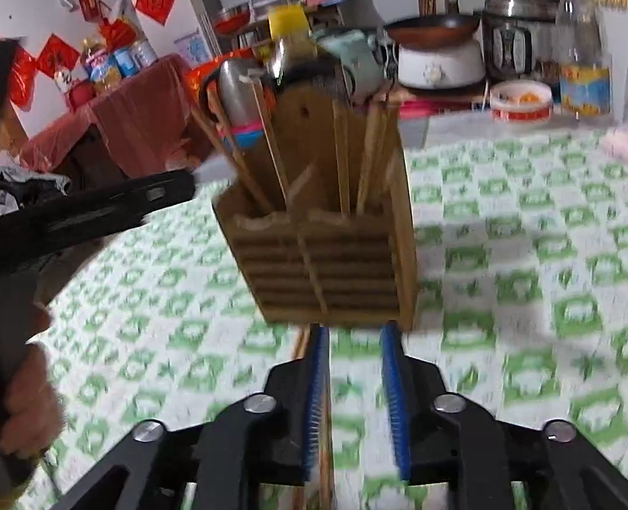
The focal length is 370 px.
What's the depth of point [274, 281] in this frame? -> about 31.3 centimeters
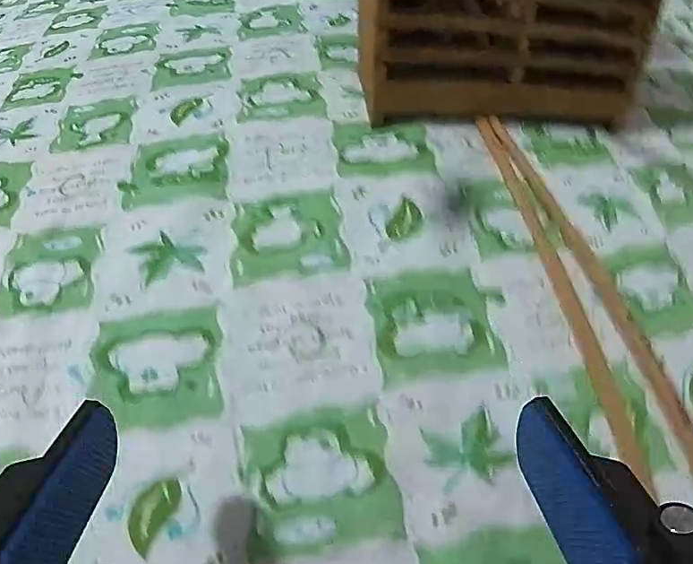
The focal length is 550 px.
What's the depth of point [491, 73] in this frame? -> about 24.1 centimeters
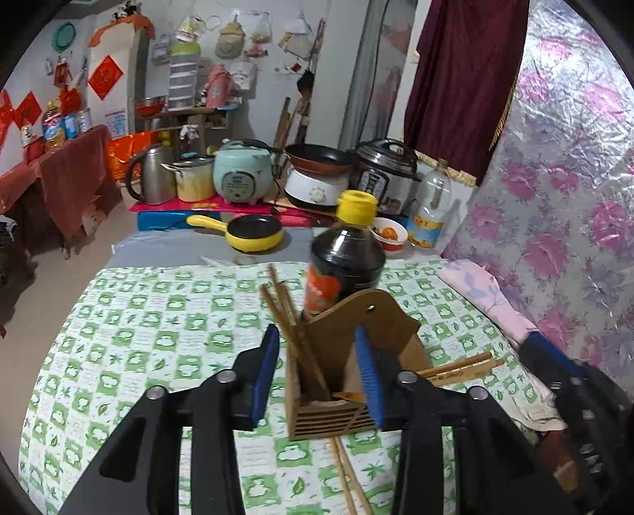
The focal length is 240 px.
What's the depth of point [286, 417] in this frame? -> about 27.0 centimeters
